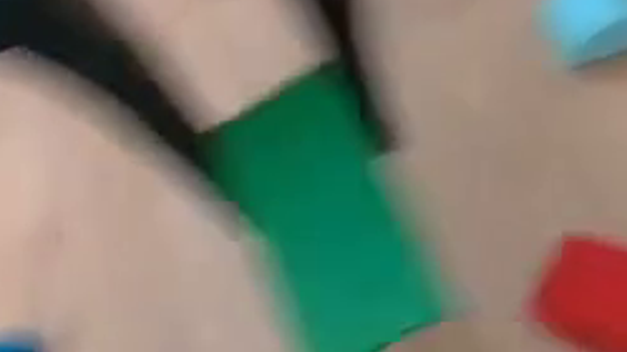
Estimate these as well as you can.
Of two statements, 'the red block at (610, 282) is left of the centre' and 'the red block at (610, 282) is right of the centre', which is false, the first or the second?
The first.

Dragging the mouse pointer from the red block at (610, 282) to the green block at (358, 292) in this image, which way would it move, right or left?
Left.

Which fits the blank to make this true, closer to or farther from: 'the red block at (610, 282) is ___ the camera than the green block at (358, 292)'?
Farther from.

